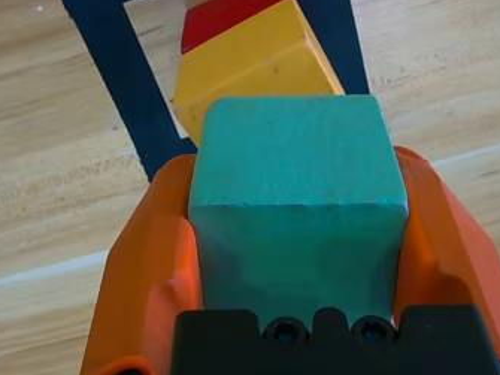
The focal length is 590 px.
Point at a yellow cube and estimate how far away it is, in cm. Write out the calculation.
Location: (270, 54)
Edge pixels: (177, 114), (318, 43)
Apparent size = √((318 − 177)² + (114 − 43)²) = 158 px
Physical size ≈ 4.1 cm
Distance from the camera = focal length × physical size ÷ apparent size = 590 × 4.1 ÷ 158 = 15.3 cm
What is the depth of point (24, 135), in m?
0.245
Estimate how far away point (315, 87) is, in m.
0.152
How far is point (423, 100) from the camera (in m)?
0.248
